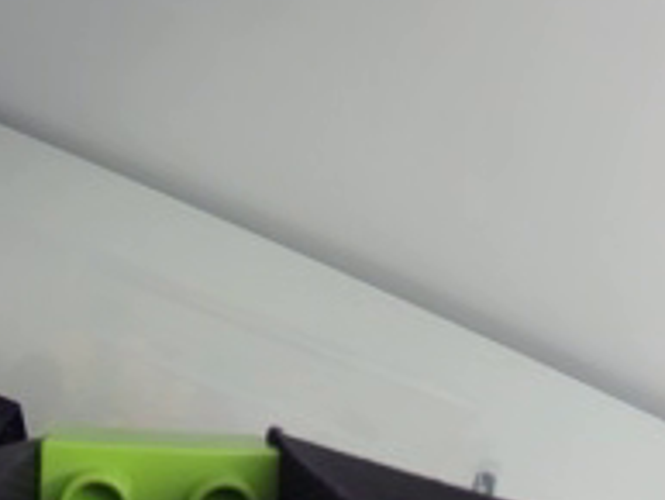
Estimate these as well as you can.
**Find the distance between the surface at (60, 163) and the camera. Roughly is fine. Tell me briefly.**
Roughly 68 centimeters.

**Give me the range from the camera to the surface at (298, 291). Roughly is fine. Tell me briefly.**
Somewhere near 63 centimeters.

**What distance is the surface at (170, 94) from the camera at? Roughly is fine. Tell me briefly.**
It's 63 centimeters away.

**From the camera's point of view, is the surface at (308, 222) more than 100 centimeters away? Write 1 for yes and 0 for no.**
0

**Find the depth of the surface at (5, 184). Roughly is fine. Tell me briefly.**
64 centimeters, roughly.

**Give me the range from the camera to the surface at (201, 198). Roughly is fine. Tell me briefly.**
It's about 68 centimeters away.

